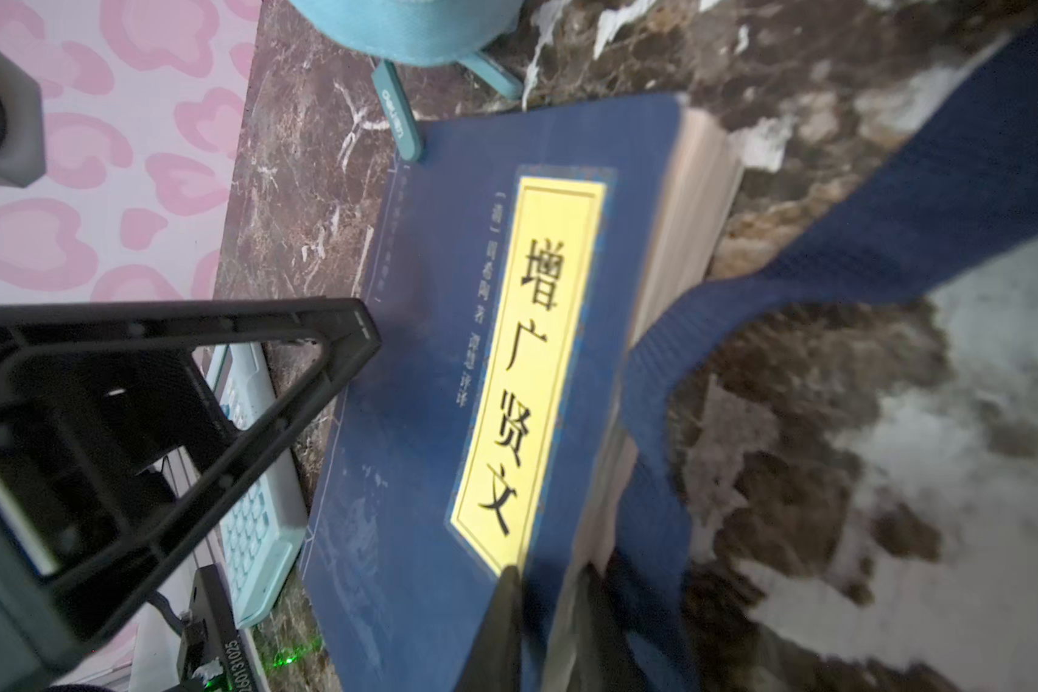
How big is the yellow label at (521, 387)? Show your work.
Actual span ≈ 8.8 cm
Edge pixels: (485, 562), (564, 180)
Span in pixels = √((564 - 485)² + (562 - 180)²) = 390 px
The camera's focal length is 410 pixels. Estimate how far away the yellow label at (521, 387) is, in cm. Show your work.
Distance from the camera = focal length · actual span / span in pixels = 410 · 8.8 / 390 = 9.3 cm
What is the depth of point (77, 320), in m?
0.081
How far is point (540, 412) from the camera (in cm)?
9.3
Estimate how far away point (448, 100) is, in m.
0.155
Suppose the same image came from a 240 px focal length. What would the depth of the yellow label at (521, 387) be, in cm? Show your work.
Distance from the camera = focal length · actual span / span in pixels = 240 · 8.8 / 390 = 5.4 cm
